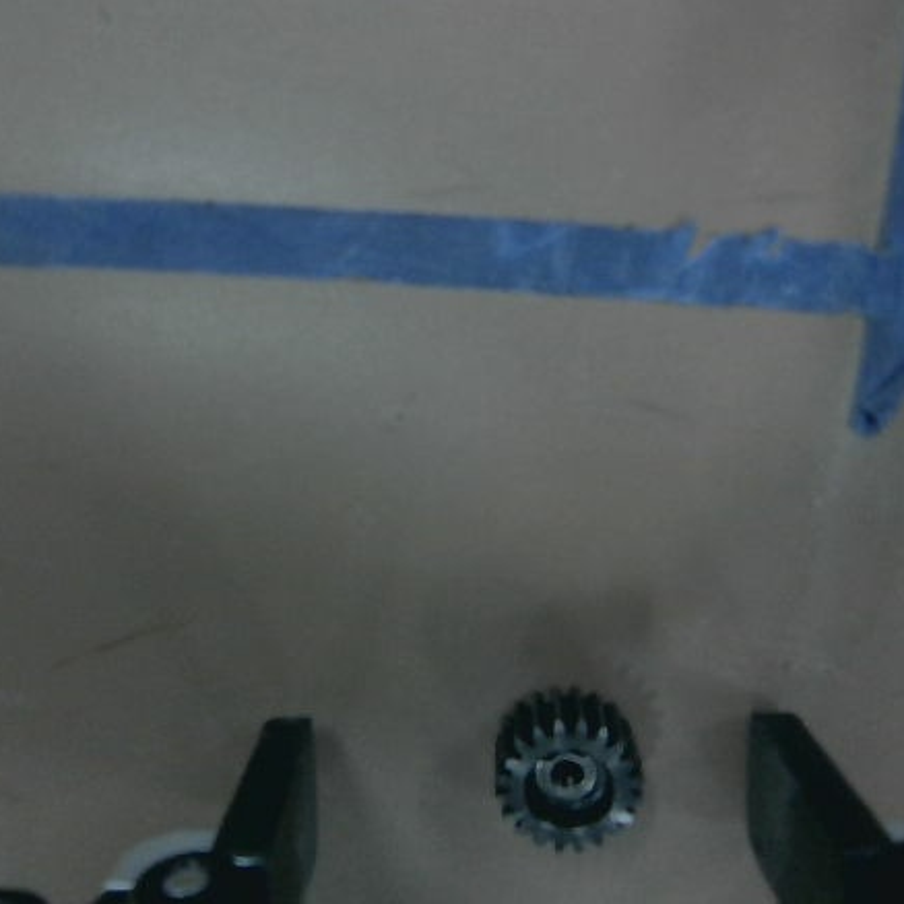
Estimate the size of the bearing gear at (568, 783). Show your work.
True size ≈ 2.3 cm
Opposite edges: (568, 690), (568, 845)
Size in the image = 845 - 690 = 155 px
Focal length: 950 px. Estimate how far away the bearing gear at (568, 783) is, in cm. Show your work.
Distance = focal length × true size / size in the image = 950 × 2.3 / 155 = 14.1 cm
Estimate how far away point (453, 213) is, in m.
0.133
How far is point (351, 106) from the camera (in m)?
0.131
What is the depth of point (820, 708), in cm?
14.7
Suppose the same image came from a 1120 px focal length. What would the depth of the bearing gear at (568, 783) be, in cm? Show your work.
Distance = focal length × true size / size in the image = 1120 × 2.3 / 155 = 16.6 cm
